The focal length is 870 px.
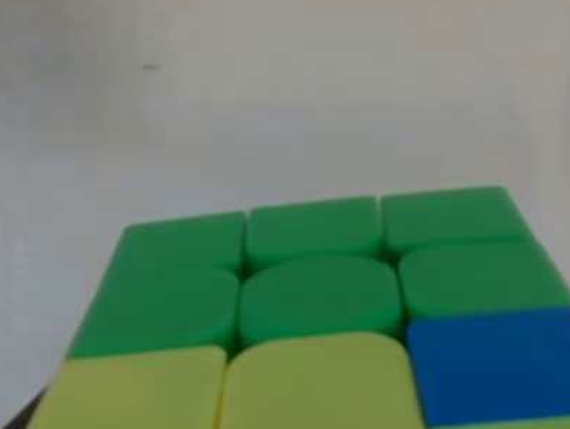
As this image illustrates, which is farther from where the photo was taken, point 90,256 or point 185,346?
point 90,256

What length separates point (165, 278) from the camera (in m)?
0.11

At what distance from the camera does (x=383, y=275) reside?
101 mm

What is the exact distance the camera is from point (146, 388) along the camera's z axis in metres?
0.09

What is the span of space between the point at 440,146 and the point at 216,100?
73mm

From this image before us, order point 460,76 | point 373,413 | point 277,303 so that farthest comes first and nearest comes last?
point 460,76 > point 277,303 > point 373,413

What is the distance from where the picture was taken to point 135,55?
11.02 inches

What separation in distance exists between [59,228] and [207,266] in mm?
193

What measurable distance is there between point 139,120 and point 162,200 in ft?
0.09

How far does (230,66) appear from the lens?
10.91 inches

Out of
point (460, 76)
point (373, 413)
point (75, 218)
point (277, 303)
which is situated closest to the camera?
point (373, 413)

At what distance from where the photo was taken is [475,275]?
98 mm

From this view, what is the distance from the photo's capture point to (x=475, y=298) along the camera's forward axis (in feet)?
0.31

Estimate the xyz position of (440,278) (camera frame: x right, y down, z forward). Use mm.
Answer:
(18, 7, 99)

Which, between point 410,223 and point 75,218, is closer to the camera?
point 410,223

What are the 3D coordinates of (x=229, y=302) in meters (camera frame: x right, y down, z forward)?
(-0.006, 0.010, 0.101)

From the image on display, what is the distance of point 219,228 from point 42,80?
0.18 m

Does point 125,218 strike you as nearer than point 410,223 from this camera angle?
No

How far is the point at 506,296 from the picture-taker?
0.304ft

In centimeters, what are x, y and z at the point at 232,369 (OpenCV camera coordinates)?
(-0.5, 1.6, 8.7)

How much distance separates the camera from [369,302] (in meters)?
0.10

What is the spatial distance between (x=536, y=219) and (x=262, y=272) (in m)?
0.19

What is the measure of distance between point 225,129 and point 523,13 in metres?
0.10
